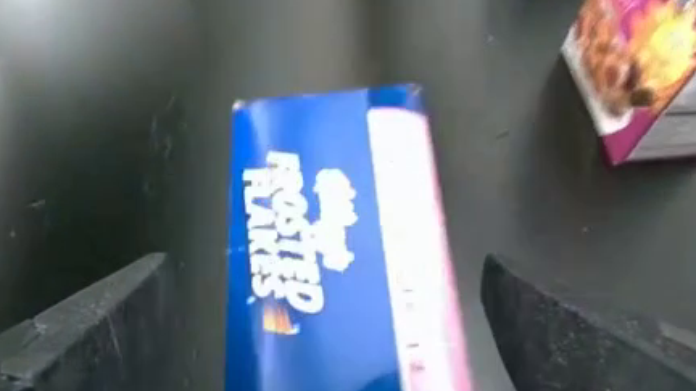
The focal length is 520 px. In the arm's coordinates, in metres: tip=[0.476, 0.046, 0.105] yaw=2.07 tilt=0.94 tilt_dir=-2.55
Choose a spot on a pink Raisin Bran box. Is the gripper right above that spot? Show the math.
Pink Raisin Bran box: pixel (680, 36)
Spot straight below the gripper: (329, 275)
Offset right in the image ≈ 0.122 m
Offset up in the image ≈ 0.095 m
Image right, in the arm's axes = (cos(yaw), sin(yaw)) = (cos(2.07), sin(2.07)) = (-0.479, 0.878)
Image up, in the arm's axes = (-sin(yaw), cos(yaw)) = (-0.878, -0.479)
Move = offset right · image right + offset up · image up = 0.122 · (-0.479, 0.878) + 0.095 · (-0.878, -0.479) = (-0.142, 0.062) m
Target = tip + move = (0.476, 0.046) + (-0.142, 0.062) = (0.334, 0.108) m
Distance to move = √((-0.142)² + 0.062²) = 0.155 m
Lined up (within 0.02 m)? 0.155 ≥ 0.02, so no
